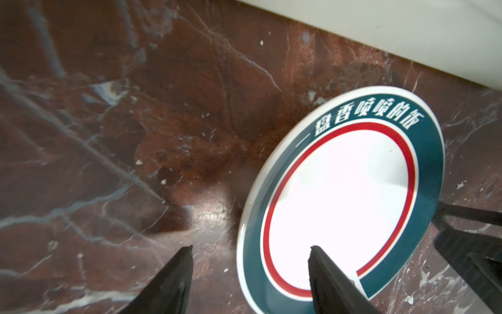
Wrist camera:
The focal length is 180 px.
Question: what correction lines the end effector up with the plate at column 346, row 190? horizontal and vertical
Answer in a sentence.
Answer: The offset is 74mm to the right and 5mm up.

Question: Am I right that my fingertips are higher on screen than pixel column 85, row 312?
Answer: Yes.

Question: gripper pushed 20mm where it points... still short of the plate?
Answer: Yes

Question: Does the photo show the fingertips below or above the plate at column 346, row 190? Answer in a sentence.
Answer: The fingertips appear below the plate at column 346, row 190 in the photo.

